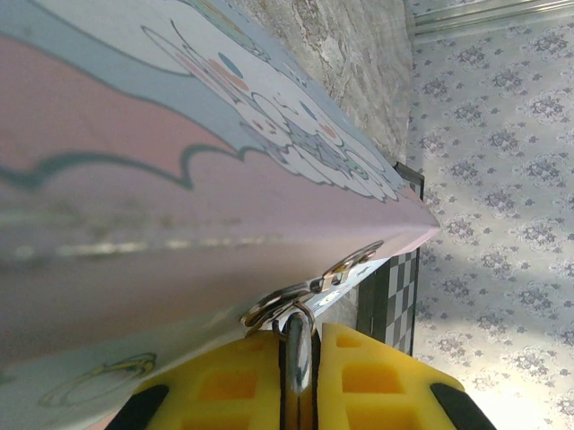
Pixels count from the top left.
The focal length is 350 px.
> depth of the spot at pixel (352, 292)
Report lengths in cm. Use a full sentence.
The spot at pixel (352, 292) lies at roughly 45.8cm from the camera.
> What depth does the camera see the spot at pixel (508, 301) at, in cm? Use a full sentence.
In camera coordinates, the spot at pixel (508, 301) has a depth of 63.7cm.
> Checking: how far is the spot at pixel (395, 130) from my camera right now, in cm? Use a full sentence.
From where the picture was taken, the spot at pixel (395, 130) is about 59.2cm away.
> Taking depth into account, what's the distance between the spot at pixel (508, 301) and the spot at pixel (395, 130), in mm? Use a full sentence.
The actual distance between the spot at pixel (508, 301) and the spot at pixel (395, 130) is close to 376mm.
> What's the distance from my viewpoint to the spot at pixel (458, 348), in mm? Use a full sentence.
The estimated depth of the spot at pixel (458, 348) from the camera is 672mm.
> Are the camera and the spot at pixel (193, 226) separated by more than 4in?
nope
